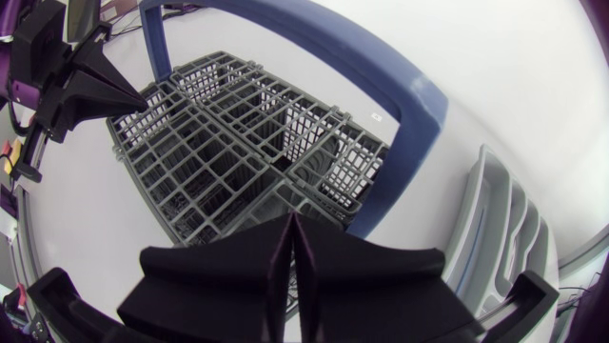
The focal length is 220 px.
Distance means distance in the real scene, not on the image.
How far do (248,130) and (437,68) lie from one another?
1.807 ft

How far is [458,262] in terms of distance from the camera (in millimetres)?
213

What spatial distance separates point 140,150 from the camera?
11.9 cm

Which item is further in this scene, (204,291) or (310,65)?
(310,65)

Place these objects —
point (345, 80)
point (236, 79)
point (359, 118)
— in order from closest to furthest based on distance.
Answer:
point (236, 79) < point (359, 118) < point (345, 80)

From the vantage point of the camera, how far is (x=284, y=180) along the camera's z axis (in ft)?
0.392

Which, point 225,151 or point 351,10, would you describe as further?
point 351,10

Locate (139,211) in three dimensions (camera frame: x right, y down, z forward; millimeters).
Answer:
(-195, 64, 214)

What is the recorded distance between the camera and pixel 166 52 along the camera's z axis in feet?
0.512

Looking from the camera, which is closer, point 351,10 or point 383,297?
point 383,297

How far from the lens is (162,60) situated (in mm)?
157

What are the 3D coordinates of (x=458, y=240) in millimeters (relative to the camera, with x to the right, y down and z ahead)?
(192, 95, 191)

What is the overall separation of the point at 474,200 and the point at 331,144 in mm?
231

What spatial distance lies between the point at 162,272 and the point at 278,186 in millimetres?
81

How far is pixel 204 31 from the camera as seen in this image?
517 millimetres

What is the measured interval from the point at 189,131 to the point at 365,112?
304 mm

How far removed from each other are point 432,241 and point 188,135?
0.299m

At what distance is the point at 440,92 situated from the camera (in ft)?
0.154

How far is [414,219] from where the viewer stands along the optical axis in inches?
9.85

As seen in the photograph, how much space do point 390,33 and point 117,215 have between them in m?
0.689

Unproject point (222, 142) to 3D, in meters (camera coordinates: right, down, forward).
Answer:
(-0.045, -0.011, 0.128)

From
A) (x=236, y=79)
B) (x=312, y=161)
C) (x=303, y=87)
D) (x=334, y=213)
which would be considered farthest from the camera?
(x=303, y=87)

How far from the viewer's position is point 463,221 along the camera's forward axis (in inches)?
8.19
